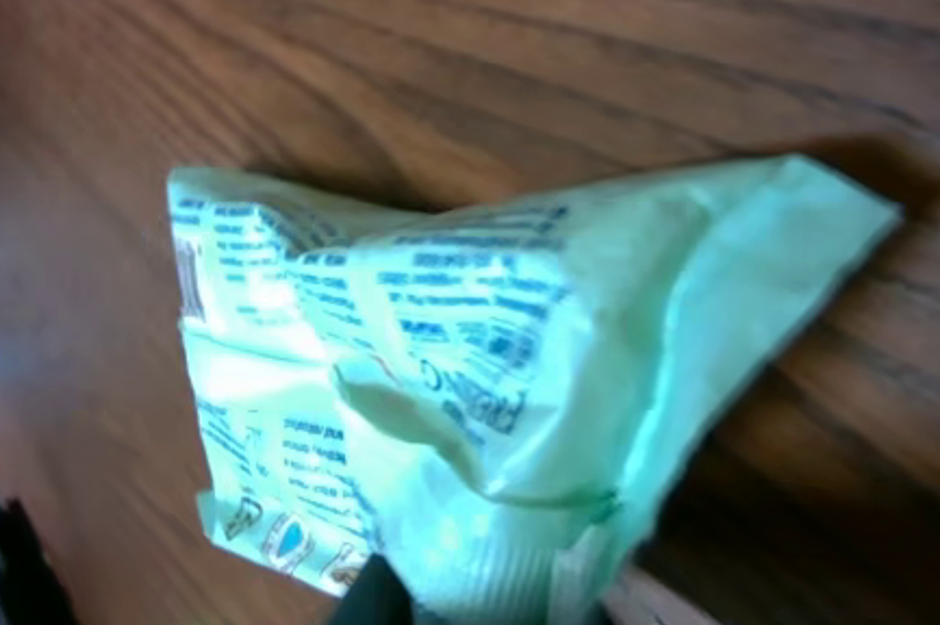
After a quarter turn counterclockwise, is the packet @ (472, 367) above or below the barcode @ (187, 248)?
Above.
A box must be placed so both the barcode @ (187, 248) and the packet @ (472, 367) are to its left in the image. Which one should it sit just beside, the barcode @ (187, 248) or the packet @ (472, 367)?
The packet.
If the image is revealed gradually from the bottom up, which of the barcode @ (187, 248) or the packet @ (472, 367) appears last?
The barcode.
